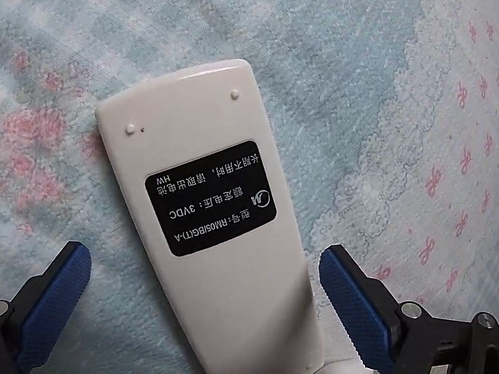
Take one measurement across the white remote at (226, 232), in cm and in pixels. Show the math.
Actual size ≈ 4.8 cm
Endpoints: (149, 258), (293, 210)
Size in pixels = √((293 − 149)² + (258 − 210)²) = 152 px
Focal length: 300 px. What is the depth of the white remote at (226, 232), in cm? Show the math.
Depth = focal length × actual size / size in pixels = 300 × 4.8 / 152 = 9.5 cm
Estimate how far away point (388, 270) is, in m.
0.118
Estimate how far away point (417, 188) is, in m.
0.118
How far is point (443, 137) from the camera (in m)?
0.120
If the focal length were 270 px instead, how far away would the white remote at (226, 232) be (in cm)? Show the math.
Depth = focal length × actual size / size in pixels = 270 × 4.8 / 152 = 8.5 cm
